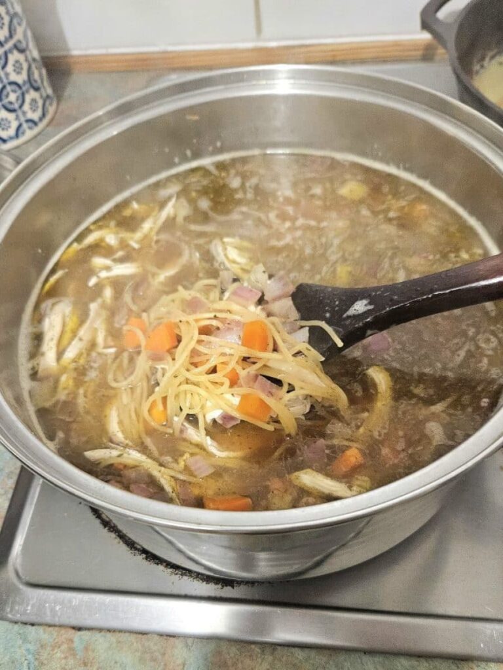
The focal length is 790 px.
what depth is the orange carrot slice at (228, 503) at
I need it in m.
0.363 m.
